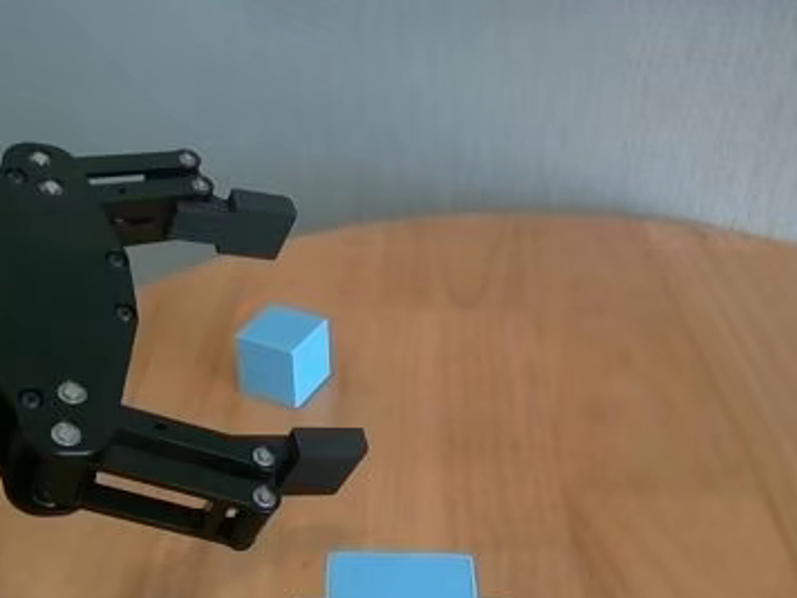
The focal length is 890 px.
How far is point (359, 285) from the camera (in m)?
0.475
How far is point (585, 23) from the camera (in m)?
0.500
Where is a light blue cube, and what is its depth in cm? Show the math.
Pixel: (285, 341)
Endpoints: (283, 307), (283, 404)
Span in the image = 404 - 307 = 97 px
Physical span ≈ 4.3 cm
Distance from the camera = focal length * physical span / span in the image = 890 * 4.3 / 97 = 39.5 cm
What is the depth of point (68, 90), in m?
0.752
